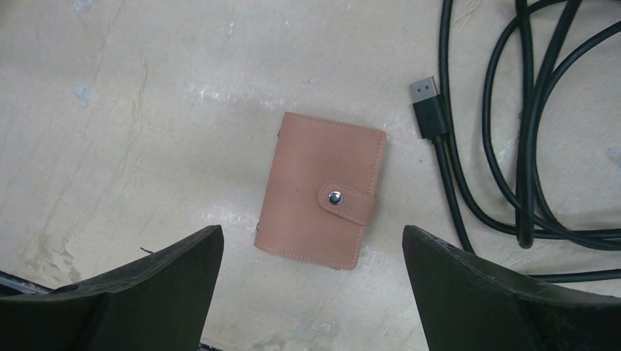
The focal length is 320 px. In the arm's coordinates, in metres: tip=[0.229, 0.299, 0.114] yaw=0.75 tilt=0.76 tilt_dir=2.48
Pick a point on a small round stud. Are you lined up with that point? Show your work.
Small round stud: at (335, 199)
Spot straight below the gripper: (329, 210)
Gap right in the image: about 0.004 m
Gap up in the image: about 0.009 m
Image right, in the arm's axes = (cos(yaw), sin(yaw)) = (cos(0.75), sin(0.75)) = (0.732, 0.682)
Image up, in the arm's axes = (-sin(yaw), cos(yaw)) = (-0.682, 0.732)
Move = gap right * image right + gap up * image up = 0.004 * (0.732, 0.682) + 0.009 * (-0.682, 0.732) = (-0.003, 0.009) m
Goal = tip + move = (0.229, 0.299) + (-0.003, 0.009) = (0.226, 0.308) m
Length of the move = sqrt((-0.003)^2 + 0.009^2) = 0.009 m
Lined up (within 0.02 m)? 0.009 < 0.02, so yes
